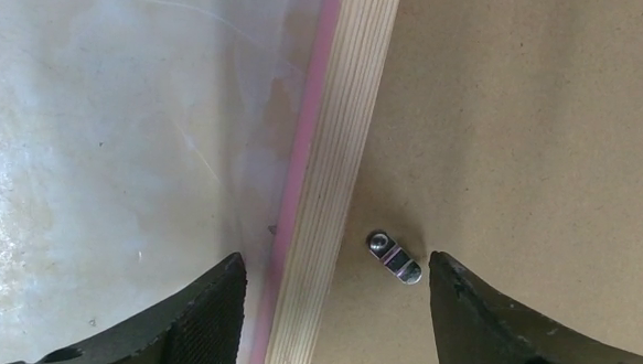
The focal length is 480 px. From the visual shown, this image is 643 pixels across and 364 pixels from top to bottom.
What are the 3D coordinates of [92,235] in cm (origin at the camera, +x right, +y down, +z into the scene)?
(-6.7, 1.6, 14.0)

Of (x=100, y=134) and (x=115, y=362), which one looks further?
(x=100, y=134)

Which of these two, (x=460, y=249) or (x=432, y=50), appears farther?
(x=460, y=249)

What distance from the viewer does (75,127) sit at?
130 mm

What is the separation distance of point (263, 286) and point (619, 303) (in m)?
0.152

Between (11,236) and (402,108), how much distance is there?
0.119 m

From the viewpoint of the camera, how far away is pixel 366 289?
0.166m

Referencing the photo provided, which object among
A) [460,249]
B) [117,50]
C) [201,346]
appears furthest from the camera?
[460,249]

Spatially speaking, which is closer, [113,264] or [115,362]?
[115,362]

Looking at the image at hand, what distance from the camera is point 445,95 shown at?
14.9cm

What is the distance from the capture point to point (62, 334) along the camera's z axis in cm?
14.8

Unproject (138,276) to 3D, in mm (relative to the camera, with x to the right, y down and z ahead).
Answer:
(-56, 29, 147)

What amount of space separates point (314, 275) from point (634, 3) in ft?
0.449

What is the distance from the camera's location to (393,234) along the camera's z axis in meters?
0.161

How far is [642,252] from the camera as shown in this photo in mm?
188

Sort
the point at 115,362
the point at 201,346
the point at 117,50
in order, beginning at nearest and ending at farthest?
1. the point at 115,362
2. the point at 201,346
3. the point at 117,50

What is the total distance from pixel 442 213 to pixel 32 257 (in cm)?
12.8

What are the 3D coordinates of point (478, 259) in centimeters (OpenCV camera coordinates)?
(5.7, 2.8, 17.2)

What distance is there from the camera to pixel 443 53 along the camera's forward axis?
0.145m

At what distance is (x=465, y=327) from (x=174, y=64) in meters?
0.099

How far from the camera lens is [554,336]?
8.1cm

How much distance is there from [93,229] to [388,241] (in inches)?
3.58

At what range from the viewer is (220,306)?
115 mm
